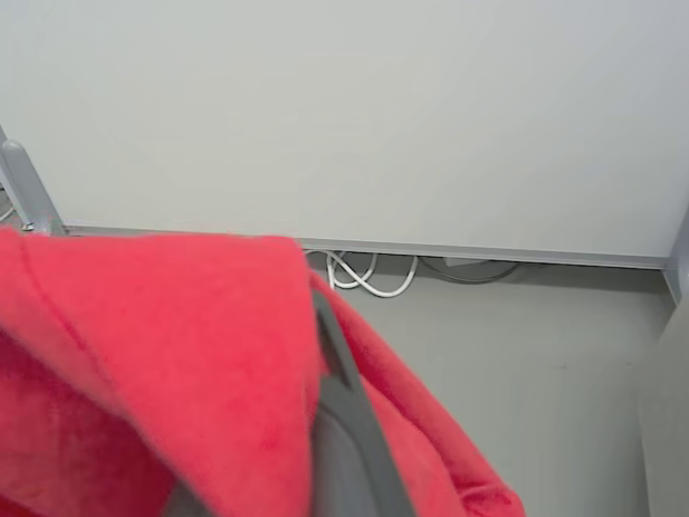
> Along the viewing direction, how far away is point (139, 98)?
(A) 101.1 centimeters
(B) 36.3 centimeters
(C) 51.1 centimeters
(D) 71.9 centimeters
(D)
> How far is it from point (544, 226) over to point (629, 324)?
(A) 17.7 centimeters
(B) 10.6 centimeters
(A)
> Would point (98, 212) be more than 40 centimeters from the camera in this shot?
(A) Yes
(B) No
(A)
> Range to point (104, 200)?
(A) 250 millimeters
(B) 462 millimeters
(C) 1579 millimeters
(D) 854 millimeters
(D)
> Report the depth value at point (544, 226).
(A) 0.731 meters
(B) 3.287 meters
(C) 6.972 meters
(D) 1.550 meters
(A)
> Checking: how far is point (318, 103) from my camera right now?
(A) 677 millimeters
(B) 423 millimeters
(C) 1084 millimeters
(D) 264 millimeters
(A)
